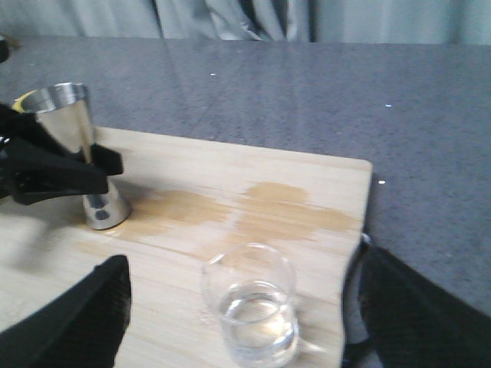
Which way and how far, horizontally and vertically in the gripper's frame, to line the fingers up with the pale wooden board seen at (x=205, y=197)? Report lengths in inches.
Left 1.4 inches; down 2.6 inches.
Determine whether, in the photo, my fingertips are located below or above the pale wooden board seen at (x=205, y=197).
Below.
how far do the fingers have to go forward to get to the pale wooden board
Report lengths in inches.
8.3 inches.
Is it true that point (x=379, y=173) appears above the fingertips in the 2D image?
Yes.
